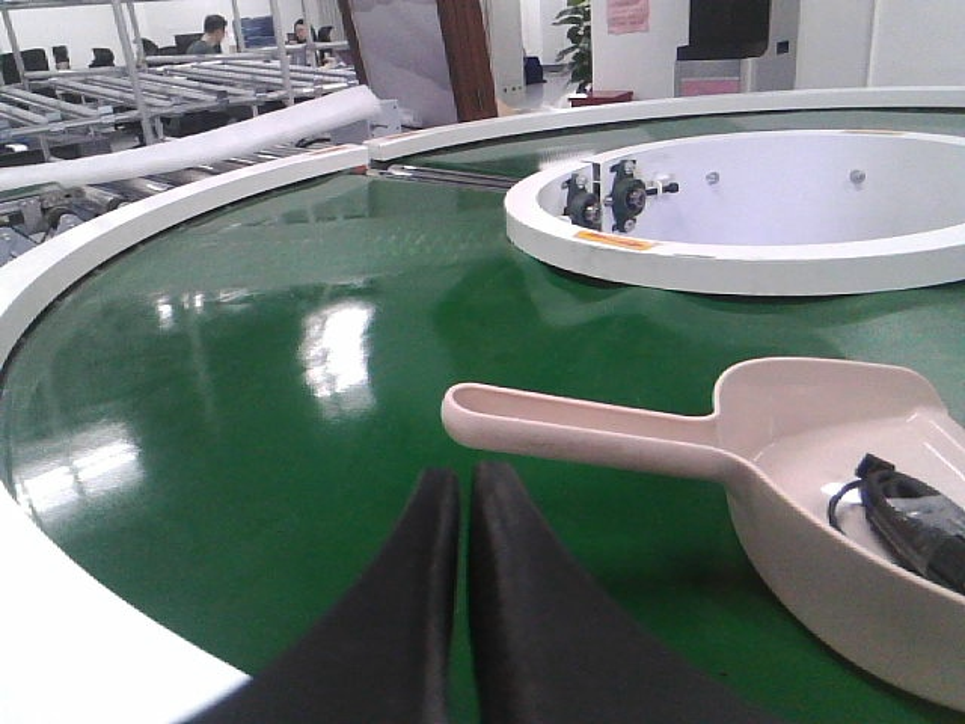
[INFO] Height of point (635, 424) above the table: 70 millimetres
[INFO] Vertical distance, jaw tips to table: 166 millimetres
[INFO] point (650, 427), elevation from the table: 68 millimetres
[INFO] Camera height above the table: 239 millimetres
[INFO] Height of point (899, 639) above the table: 27 millimetres
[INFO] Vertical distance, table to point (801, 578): 29 millimetres
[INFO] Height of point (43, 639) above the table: 41 millimetres
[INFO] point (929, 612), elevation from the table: 46 millimetres
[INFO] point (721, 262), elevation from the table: 35 millimetres
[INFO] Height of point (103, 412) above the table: 0 millimetres
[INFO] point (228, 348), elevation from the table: 0 millimetres
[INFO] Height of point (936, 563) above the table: 16 millimetres
